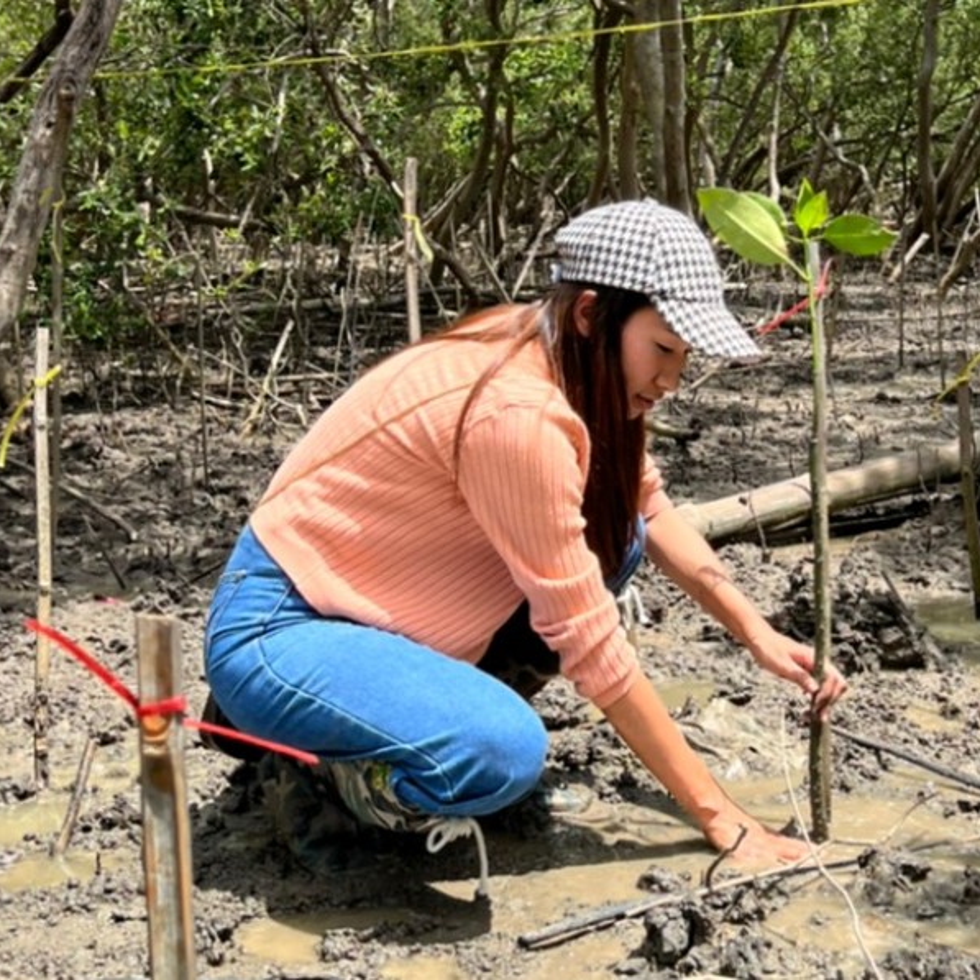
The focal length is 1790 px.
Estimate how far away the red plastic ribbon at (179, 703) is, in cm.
148.7
